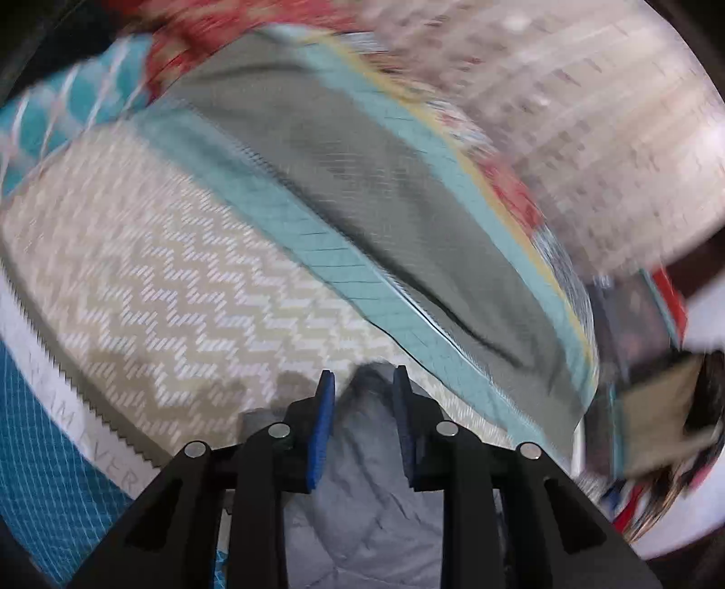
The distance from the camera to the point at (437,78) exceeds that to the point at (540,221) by 10 centimetres.
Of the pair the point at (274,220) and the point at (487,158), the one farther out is the point at (487,158).
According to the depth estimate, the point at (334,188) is 38 centimetres from the camera.
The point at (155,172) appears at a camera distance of 26 centimetres.
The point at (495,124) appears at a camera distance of 82 centimetres.
